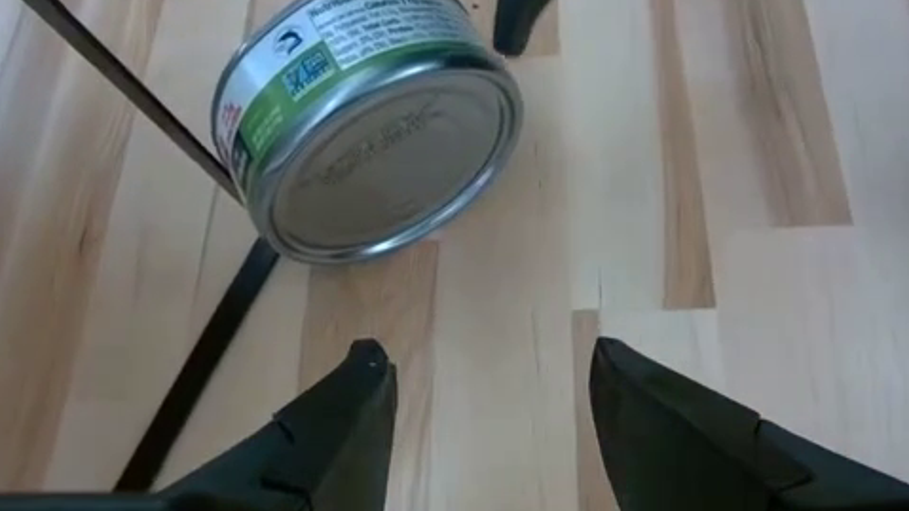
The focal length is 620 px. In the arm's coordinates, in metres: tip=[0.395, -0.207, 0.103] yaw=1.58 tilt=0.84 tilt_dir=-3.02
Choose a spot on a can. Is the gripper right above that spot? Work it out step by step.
Can: at (367, 120)
Where the gripper would land: (506, 459)
Error right in the image: about -0.028 m
Error up in the image: about 0.067 m
Image right, in the arm's axes = (cos(yaw), sin(yaw)) = (cos(1.58), sin(1.58)) = (-0.009, 1.000)
Image up, in the arm's axes = (-sin(yaw), cos(yaw)) = (-1.000, -0.009)
Move = error right * image right + error up * image up = -0.028 * (-0.009, 1.000) + 0.067 * (-1.000, -0.009) = (-0.067, -0.029) m
Target = tip + move = (0.395, -0.207) + (-0.067, -0.029) = (0.328, -0.236) m
Length of the move = sqrt((-0.067)^2 + (-0.029)^2) = 0.073 m
Lined up (within 0.02 m)? 0.073 >= 0.02, so no
